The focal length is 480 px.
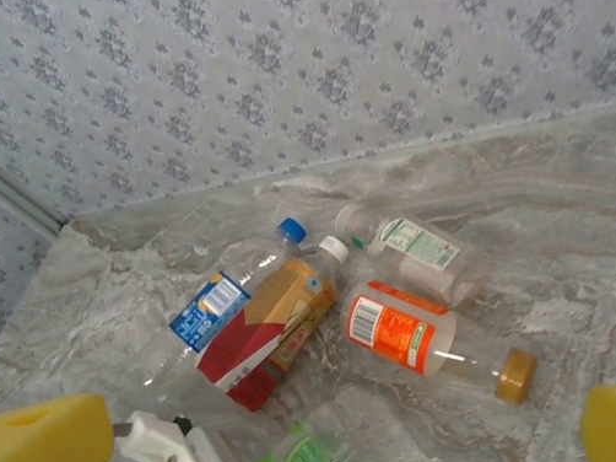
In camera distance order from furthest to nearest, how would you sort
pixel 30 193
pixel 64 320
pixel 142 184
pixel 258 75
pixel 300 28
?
1. pixel 30 193
2. pixel 142 184
3. pixel 64 320
4. pixel 258 75
5. pixel 300 28

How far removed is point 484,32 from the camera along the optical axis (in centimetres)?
47.7

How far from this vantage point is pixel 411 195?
0.540 m

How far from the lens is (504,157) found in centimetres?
51.3

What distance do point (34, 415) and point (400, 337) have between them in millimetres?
320

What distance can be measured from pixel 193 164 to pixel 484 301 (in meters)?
0.470

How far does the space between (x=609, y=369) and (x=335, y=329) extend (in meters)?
0.240

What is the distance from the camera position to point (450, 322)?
1.257 ft

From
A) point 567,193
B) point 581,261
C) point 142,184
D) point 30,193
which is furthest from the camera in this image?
point 30,193

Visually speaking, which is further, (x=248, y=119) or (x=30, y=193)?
(x=30, y=193)

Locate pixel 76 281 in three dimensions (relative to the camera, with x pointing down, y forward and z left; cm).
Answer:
(7.6, 73.2, 34.2)

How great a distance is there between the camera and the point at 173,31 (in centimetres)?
54.7

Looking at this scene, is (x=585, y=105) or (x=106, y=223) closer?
(x=585, y=105)

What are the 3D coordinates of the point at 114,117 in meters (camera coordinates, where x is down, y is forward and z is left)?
(-0.156, 0.673, 0.264)

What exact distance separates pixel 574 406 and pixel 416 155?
331 mm

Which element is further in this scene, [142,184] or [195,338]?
[142,184]

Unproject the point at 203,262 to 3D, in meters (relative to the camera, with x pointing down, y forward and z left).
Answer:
(0.040, 0.632, 0.135)

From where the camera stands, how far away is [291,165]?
683 mm

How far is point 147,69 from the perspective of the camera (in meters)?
0.597

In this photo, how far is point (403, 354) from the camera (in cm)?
37.4

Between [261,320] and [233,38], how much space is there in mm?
314

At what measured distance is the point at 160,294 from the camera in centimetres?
62.9

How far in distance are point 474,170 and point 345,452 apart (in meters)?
0.330
